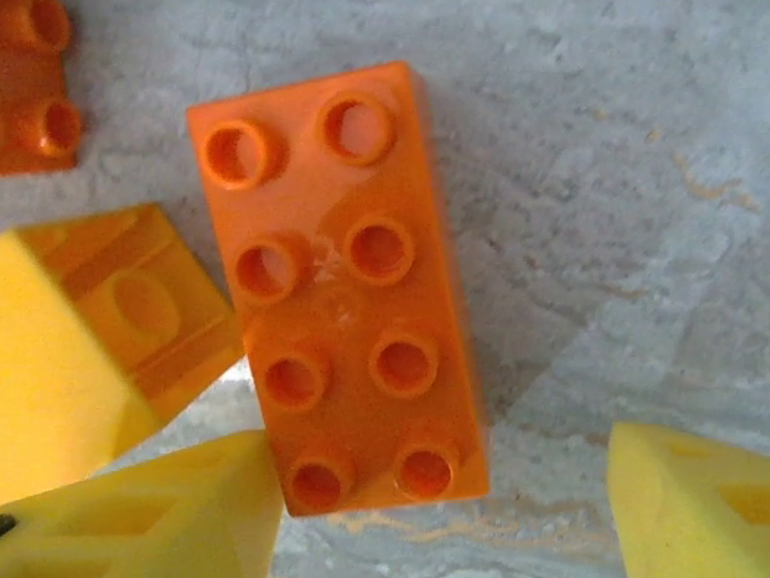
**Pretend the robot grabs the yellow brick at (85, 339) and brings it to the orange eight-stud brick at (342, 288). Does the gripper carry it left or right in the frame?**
Right

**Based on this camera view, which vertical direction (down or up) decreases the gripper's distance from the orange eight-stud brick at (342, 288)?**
Up

